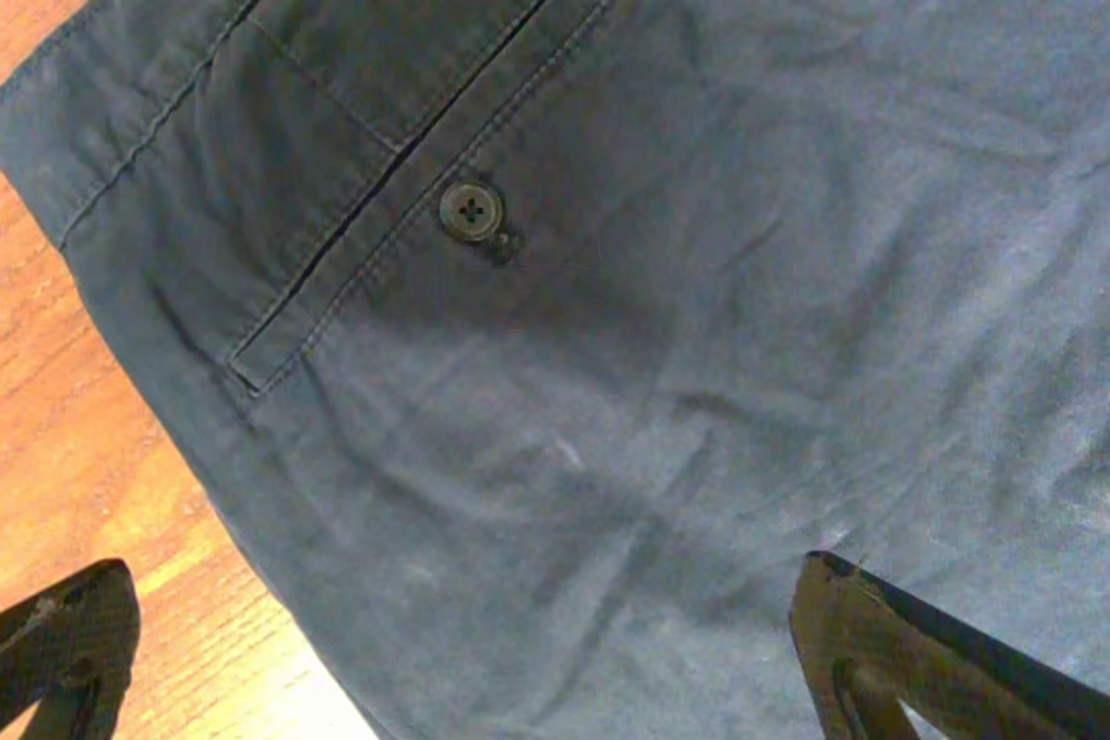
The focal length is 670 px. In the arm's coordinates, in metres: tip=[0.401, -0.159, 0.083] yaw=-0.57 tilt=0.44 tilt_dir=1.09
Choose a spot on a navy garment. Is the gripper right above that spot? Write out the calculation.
Navy garment: at (535, 432)
Going straight down, the gripper lands at: (471, 510)
Gap right in the image ≈ 0.015 m
Gap up in the image ≈ 0.021 m
Image right, in the arm's axes = (cos(yaw), sin(yaw)) = (cos(-0.57), sin(-0.57)) = (0.842, -0.540)
Image up, in the arm's axes = (-sin(yaw), cos(yaw)) = (0.540, 0.842)
Move = gap right × image right + gap up × image up = 0.015 × (0.842, -0.540) + 0.021 × (0.540, 0.842) = (0.024, 0.010) m
Goal = tip + move = (0.401, -0.159) + (0.024, 0.010) = (0.425, -0.149) m
Length of the move = √(0.024² + 0.010²) = 0.026 m
Lined up (within 0.02 m)? 0.026 ≥ 0.02, so no
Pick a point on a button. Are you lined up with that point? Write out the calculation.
Button: at (471, 208)
Going straight down, the gripper lands at: (471, 510)
Gap right in the image ≈ 0.000 m
Gap up in the image ≈ 0.076 m
Image right, in the arm's axes = (cos(yaw), sin(yaw)) = (cos(-0.57), sin(-0.57)) = (0.842, -0.540)
Image up, in the arm's axes = (-sin(yaw), cos(yaw)) = (0.540, 0.842)
Move = gap right × image right + gap up × image up = 0.000 × (0.842, -0.540) + 0.076 × (0.540, 0.842) = (0.041, 0.064) m
Goal = tip + move = (0.401, -0.159) + (0.041, 0.064) = (0.442, -0.095) m
Length of the move = √(0.041² + 0.064²) = 0.076 m
Lined up (within 0.02 m)? 0.076 ≥ 0.02, so no
